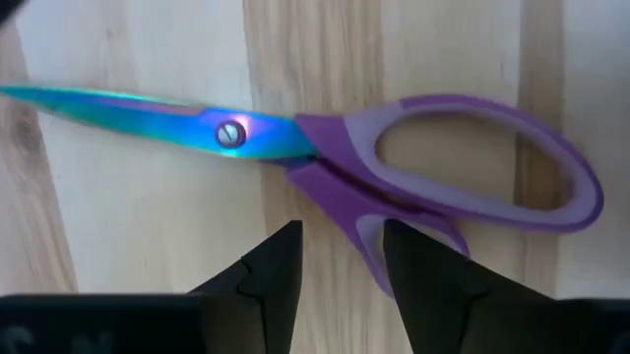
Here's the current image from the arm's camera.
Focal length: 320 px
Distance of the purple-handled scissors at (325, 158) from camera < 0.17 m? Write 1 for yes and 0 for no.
1
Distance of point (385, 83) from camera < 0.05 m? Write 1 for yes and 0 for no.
0
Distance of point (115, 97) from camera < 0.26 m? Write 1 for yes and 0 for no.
1
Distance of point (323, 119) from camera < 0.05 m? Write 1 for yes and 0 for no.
0
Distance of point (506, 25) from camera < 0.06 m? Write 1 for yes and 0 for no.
0
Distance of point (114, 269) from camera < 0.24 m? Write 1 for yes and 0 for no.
1
